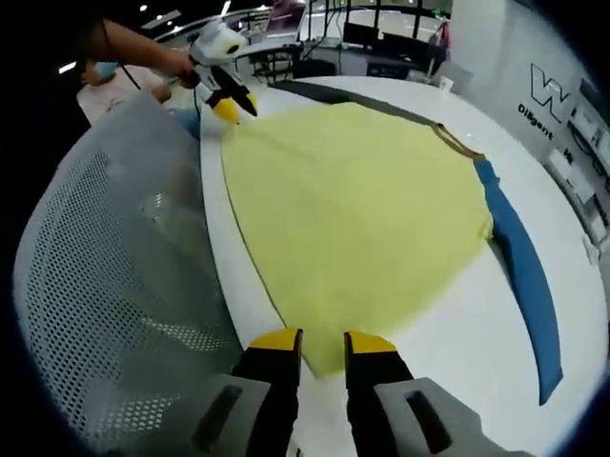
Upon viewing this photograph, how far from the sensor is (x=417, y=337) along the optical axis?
5.30 inches

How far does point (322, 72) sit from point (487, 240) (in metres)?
2.651

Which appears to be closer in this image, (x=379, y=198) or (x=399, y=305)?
(x=399, y=305)

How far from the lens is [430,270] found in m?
0.165

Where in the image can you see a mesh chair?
(114, 286)

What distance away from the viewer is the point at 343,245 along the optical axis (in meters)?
0.178

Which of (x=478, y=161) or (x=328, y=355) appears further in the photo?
(x=478, y=161)

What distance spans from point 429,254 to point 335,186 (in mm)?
124

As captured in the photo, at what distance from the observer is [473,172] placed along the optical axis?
251 millimetres

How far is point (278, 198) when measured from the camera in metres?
0.207

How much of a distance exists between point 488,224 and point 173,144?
45.1 cm

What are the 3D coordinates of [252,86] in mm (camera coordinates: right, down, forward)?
(-198, -474, 469)

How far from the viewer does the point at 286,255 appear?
17.2 cm

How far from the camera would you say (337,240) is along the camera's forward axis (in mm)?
181

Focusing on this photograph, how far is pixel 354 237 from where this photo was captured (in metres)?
0.183

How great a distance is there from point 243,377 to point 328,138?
0.295 metres

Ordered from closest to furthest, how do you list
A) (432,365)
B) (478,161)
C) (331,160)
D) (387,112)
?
(432,365) < (331,160) < (478,161) < (387,112)

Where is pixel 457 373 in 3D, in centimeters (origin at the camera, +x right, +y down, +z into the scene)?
(12.2, 11.8, 11.3)
